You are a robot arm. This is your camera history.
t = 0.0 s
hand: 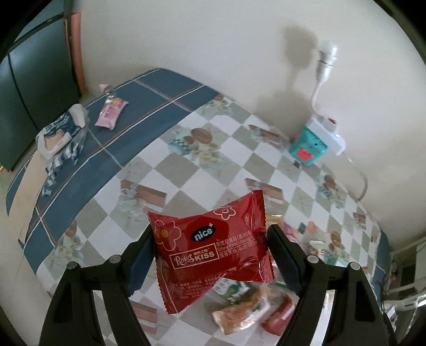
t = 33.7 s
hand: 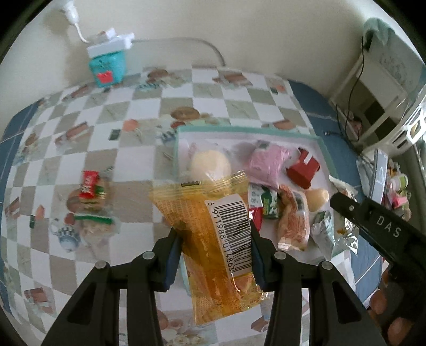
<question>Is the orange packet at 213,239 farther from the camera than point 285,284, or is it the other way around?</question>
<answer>The orange packet at 213,239</answer>
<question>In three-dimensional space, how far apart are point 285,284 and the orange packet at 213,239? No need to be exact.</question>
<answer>0.05 meters</answer>
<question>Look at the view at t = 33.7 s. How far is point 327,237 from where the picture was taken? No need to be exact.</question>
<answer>0.19 meters</answer>
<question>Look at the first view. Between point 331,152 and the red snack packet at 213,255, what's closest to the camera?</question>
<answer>The red snack packet at 213,255</answer>
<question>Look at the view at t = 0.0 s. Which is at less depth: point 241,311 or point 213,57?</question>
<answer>Point 241,311</answer>
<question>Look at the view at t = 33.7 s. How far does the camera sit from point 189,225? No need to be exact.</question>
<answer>0.10 meters</answer>
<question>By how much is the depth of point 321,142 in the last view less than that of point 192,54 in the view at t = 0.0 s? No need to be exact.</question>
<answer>0.12 meters</answer>
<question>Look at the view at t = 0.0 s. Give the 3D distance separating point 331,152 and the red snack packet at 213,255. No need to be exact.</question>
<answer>0.48 meters</answer>
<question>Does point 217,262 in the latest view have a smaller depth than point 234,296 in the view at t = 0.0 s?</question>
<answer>Yes</answer>
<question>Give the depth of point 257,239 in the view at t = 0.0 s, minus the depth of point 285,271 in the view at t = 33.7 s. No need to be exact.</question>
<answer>0.03 meters</answer>
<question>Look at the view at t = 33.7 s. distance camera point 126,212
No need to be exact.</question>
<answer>0.20 meters</answer>
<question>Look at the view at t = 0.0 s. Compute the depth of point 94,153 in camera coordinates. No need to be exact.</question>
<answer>0.28 meters</answer>
